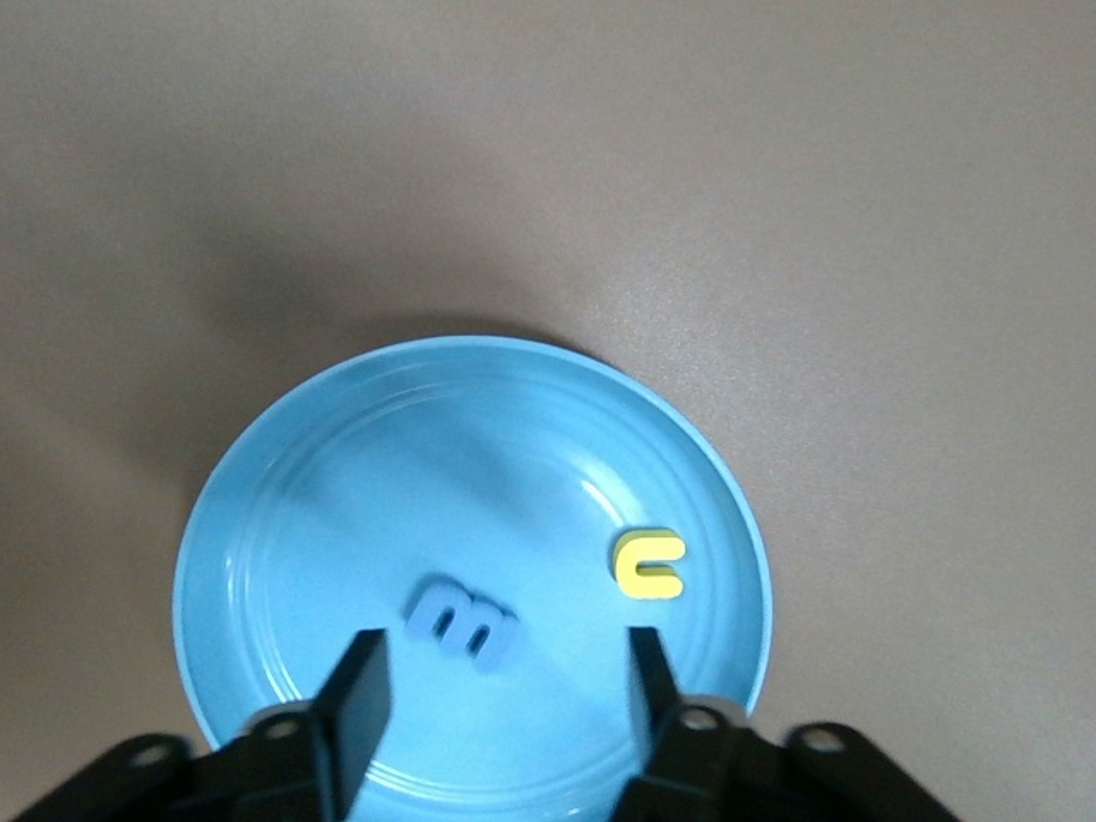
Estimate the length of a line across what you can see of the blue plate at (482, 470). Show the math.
Physical size ~ 19.1 cm
Edges: (177, 579), (768, 579)
Size in pixels = 768 - 177 = 591 px
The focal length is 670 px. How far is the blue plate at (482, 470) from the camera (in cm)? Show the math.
Distance = focal length * physical size / size in pixels = 670 * 19.1 / 591 = 21.7 cm
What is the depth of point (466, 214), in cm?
21.8
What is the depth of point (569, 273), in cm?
22.3
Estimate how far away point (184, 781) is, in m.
0.104
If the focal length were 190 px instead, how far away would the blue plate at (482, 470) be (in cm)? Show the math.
Distance = focal length * physical size / size in pixels = 190 * 19.1 / 591 = 6.1 cm
